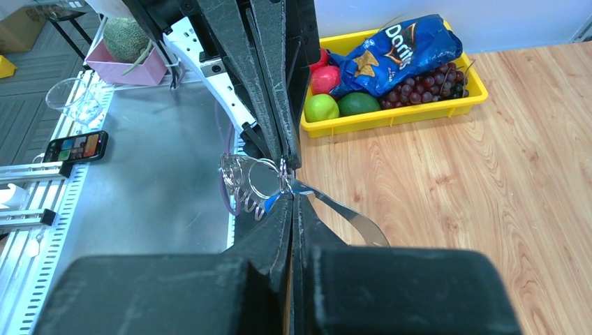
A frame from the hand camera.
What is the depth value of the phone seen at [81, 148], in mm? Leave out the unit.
681
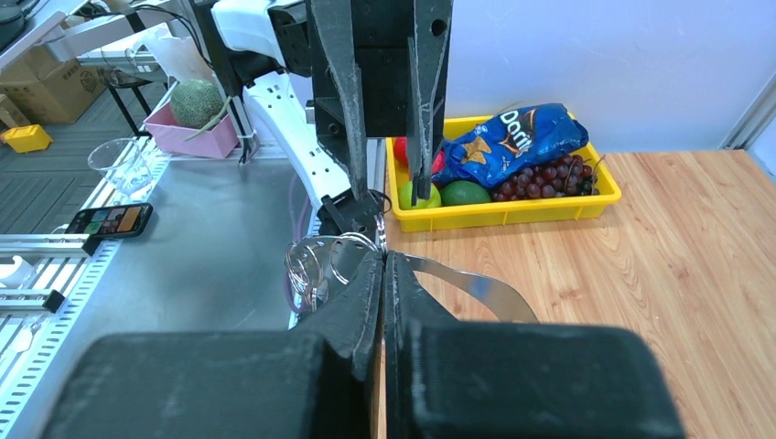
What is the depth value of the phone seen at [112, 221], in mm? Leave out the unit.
712
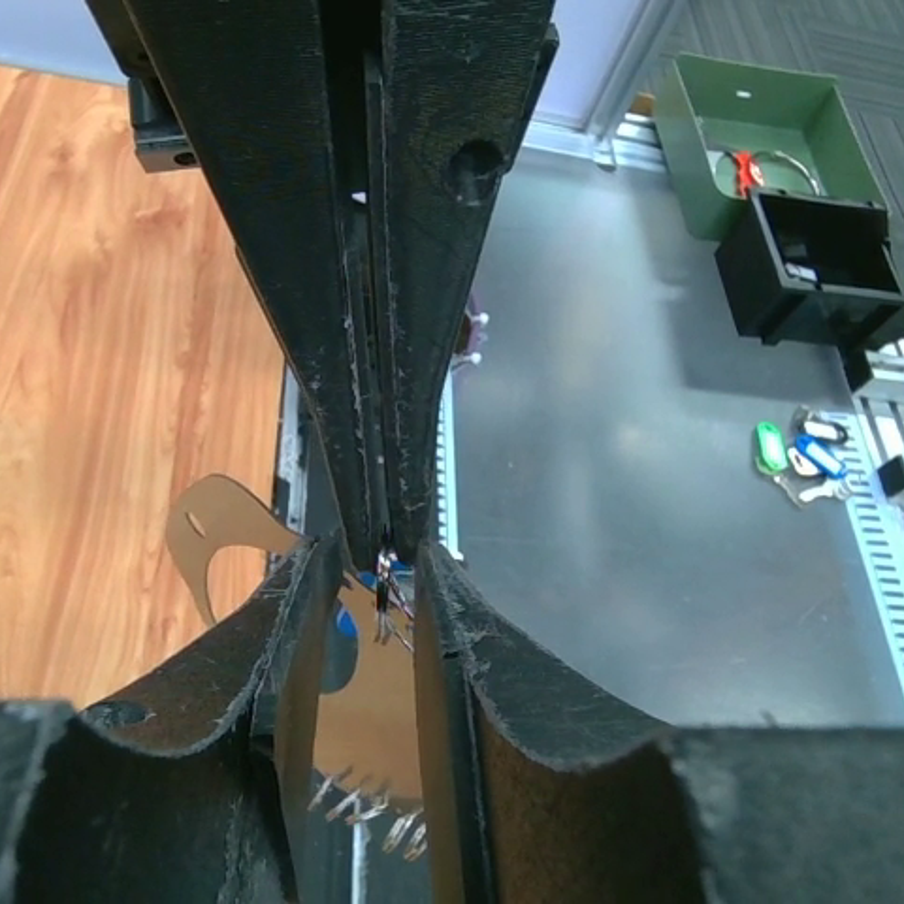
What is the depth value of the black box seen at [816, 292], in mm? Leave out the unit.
683
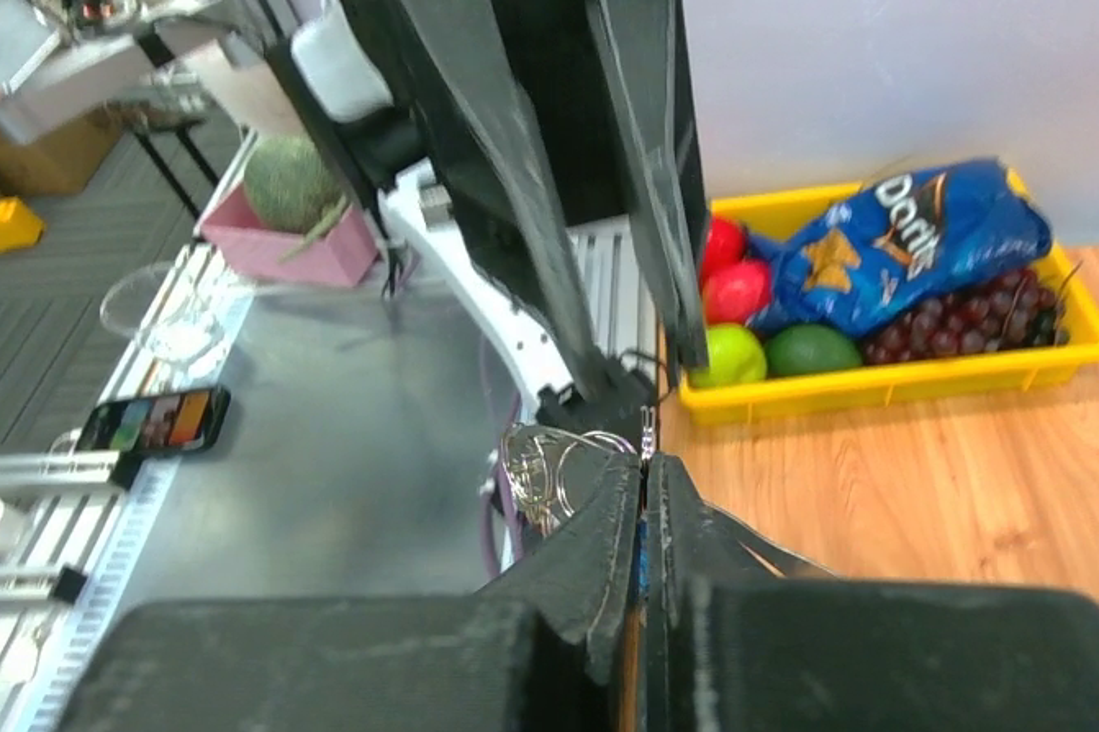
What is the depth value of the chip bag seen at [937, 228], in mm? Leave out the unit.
624
